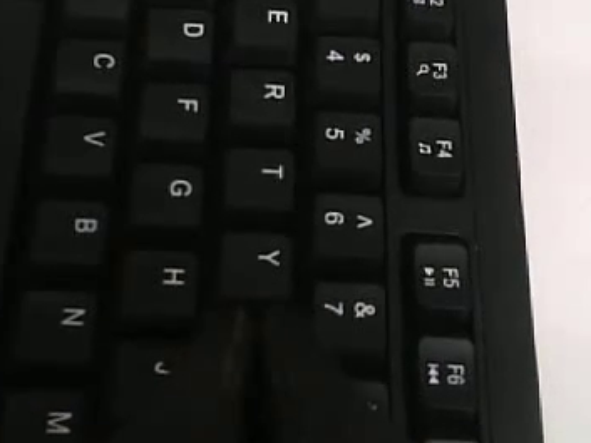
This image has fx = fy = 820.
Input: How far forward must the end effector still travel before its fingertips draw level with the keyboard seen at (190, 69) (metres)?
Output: 0.078 metres
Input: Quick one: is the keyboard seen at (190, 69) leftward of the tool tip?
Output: yes
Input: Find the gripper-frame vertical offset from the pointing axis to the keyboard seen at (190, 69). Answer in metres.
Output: up: 0.032 metres
